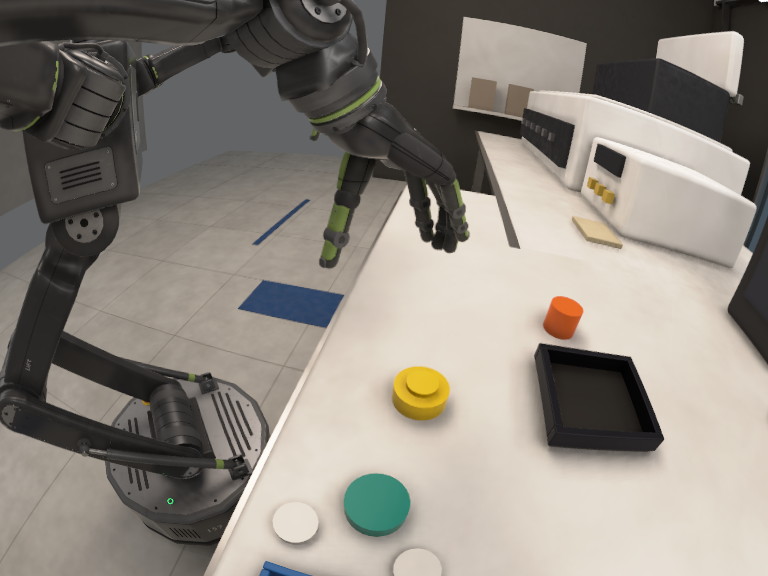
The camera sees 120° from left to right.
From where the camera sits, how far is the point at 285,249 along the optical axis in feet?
7.815

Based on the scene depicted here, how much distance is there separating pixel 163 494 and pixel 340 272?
162.5 cm

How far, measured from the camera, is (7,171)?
2.757 metres

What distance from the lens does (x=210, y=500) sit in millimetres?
724

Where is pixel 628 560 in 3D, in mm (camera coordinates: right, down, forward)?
(258, 288, 250)

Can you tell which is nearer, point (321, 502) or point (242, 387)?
point (321, 502)

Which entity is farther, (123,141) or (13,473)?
(13,473)

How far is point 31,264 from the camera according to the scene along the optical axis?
195.5cm

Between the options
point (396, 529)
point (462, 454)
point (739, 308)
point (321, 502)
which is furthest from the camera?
point (739, 308)

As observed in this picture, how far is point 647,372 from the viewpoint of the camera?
0.504m

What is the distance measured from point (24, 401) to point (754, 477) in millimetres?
1239

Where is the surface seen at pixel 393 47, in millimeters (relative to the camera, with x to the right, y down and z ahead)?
(98, -2484, 3231)

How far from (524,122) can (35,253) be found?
4101mm

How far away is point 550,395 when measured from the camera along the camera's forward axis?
418mm

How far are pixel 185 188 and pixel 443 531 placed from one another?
404.7 cm

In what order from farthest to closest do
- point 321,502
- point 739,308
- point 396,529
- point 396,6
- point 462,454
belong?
point 396,6
point 739,308
point 462,454
point 321,502
point 396,529

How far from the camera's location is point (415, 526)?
0.998ft

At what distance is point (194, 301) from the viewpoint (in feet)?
5.926

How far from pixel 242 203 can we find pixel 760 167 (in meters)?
4.770

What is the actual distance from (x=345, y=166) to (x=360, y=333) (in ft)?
1.029

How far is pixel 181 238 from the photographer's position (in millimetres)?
2433

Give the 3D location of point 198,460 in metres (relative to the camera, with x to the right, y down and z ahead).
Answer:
(-0.432, 0.402, 0.714)

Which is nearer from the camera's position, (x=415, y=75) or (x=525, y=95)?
(x=525, y=95)
